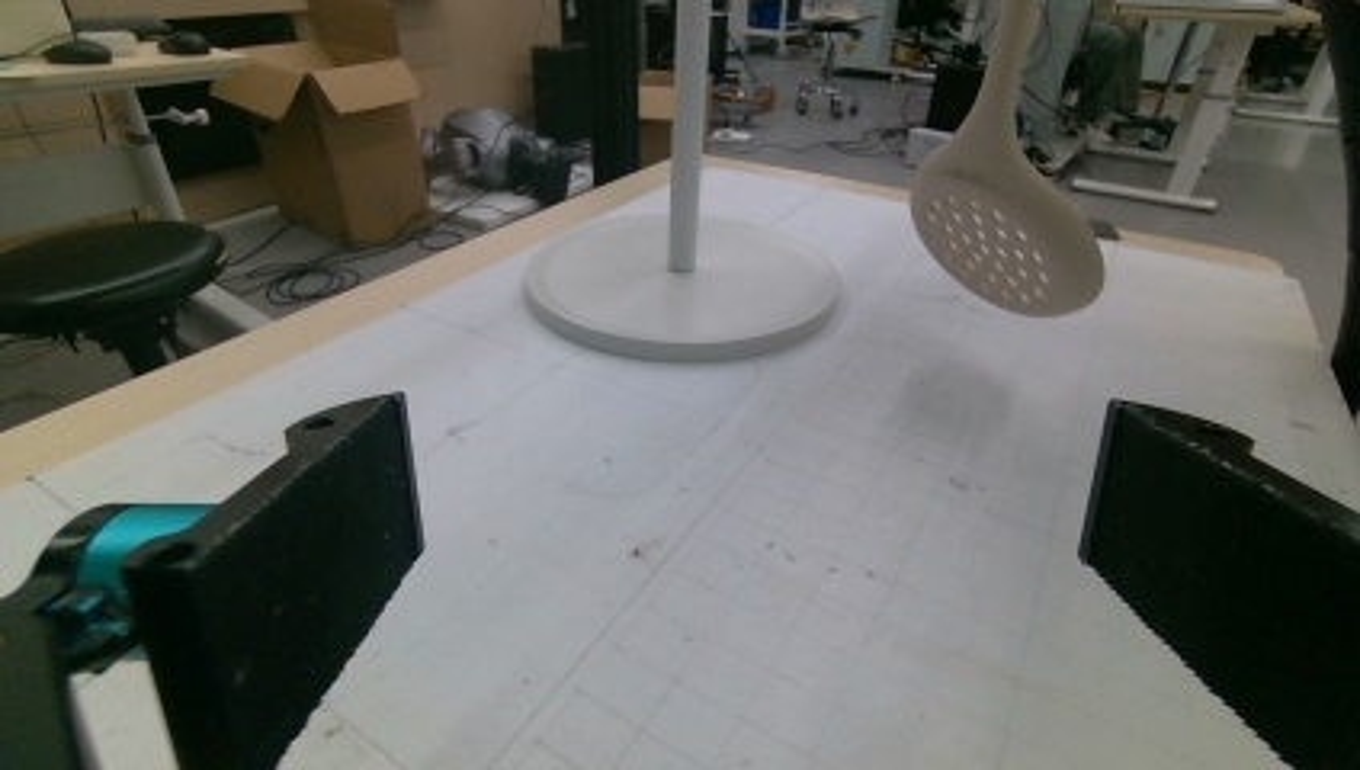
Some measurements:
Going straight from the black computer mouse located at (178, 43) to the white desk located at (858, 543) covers 167.8 cm.
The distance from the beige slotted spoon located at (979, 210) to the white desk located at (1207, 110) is 302.3 cm.
